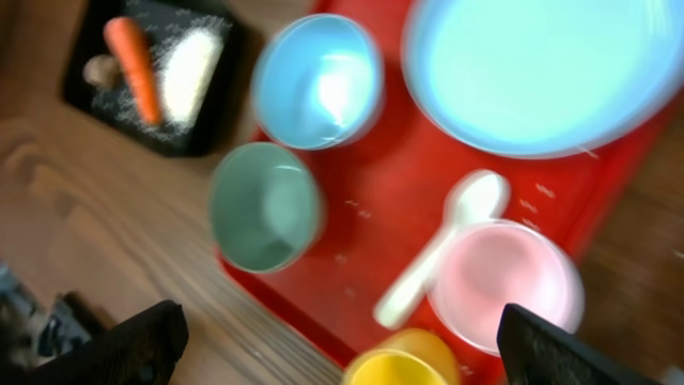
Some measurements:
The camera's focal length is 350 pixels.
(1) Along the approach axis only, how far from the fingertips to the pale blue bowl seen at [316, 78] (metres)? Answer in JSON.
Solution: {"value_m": 0.292}
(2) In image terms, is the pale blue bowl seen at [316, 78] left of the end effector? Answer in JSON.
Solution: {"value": true}
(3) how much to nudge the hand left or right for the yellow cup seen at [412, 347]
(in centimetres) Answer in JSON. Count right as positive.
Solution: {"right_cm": 5.0}
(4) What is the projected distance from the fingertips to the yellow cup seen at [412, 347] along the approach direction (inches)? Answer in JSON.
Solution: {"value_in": 4.0}
